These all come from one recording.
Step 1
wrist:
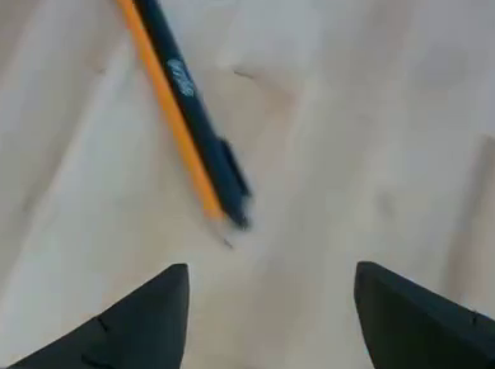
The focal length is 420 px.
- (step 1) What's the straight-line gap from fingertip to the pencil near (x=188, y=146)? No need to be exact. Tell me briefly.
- Something like 4in.
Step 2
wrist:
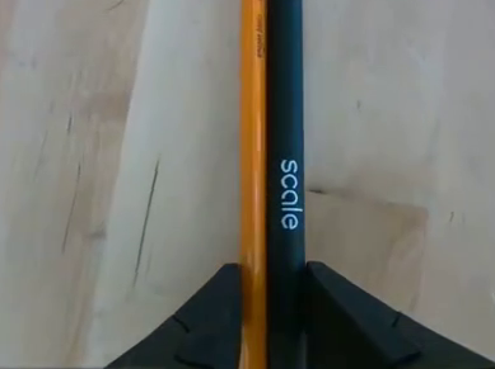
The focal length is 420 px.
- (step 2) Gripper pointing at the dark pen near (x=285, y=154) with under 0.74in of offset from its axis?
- nope
